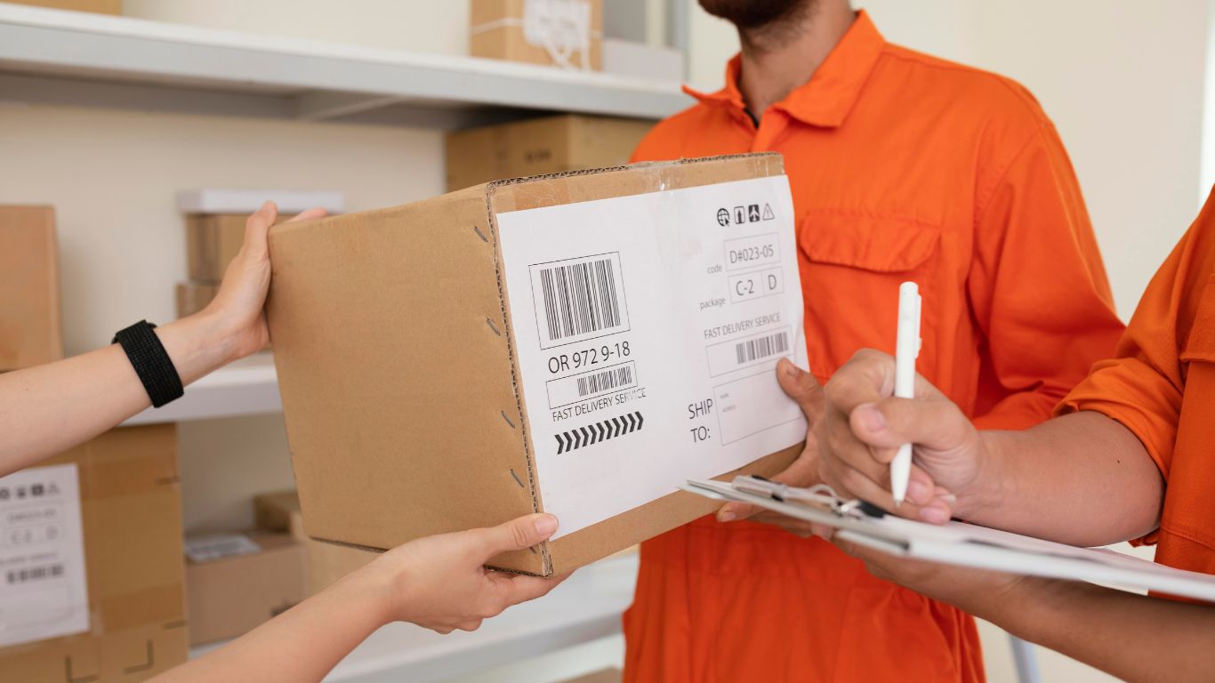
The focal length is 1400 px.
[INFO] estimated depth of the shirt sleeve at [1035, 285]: 47.4 in
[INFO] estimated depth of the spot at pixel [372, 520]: 41.0 in
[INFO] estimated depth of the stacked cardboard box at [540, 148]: 69.4 in
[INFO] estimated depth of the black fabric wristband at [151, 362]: 44.1 in
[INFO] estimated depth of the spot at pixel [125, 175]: 67.9 in
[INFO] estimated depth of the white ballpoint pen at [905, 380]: 32.7 in
